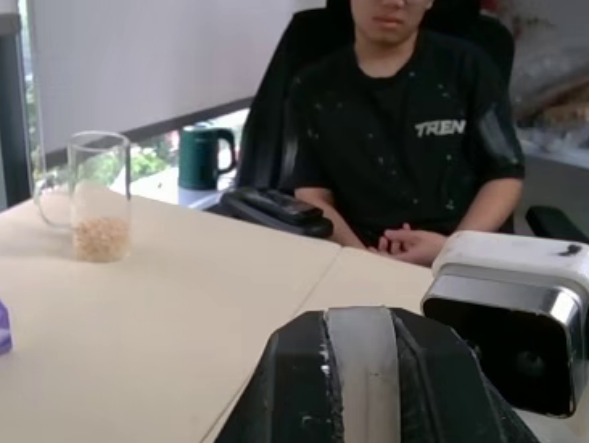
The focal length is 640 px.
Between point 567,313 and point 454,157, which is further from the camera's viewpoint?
point 454,157

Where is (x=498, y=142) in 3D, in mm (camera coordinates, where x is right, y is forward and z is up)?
(362, 1143, 138)

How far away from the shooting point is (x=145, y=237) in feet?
2.42

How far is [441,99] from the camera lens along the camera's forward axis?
1.14 metres

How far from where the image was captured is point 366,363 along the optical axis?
3.38 inches

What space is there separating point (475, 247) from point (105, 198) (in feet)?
1.78

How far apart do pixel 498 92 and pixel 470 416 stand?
1171 millimetres

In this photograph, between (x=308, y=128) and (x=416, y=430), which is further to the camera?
(x=308, y=128)

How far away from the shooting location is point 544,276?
0.538ft

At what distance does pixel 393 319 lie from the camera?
93 mm

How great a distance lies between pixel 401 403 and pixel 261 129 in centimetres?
123.4

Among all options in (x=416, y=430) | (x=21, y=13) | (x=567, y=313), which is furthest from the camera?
(x=21, y=13)

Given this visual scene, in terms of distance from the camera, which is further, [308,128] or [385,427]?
[308,128]

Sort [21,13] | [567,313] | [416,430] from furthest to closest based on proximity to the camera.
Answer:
[21,13]
[567,313]
[416,430]

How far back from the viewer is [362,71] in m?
1.17

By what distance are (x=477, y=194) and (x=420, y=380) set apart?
1.16m

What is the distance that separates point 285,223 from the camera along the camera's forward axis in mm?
1096

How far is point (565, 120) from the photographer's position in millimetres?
1499

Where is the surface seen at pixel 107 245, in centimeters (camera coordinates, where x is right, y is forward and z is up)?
(-19.9, 67.4, -2.7)

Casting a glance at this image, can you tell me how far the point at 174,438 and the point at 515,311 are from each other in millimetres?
332

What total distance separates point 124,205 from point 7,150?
0.55m

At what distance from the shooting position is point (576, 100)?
4.927ft

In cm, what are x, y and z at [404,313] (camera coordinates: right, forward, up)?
(1.7, 9.5, -1.4)
